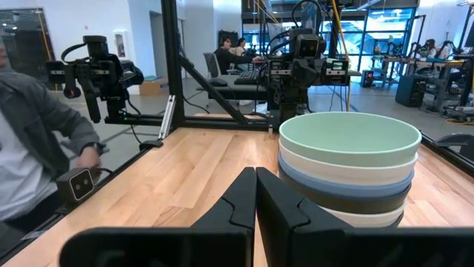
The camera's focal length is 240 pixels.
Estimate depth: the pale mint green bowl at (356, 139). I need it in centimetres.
32.2

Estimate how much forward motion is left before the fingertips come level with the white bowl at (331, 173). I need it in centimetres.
10.6

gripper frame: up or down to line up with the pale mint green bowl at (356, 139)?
down

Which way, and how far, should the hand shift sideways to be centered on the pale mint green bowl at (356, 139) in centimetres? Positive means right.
+15.2

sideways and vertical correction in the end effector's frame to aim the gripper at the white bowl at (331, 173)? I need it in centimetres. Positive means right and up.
(+8.1, -5.8)

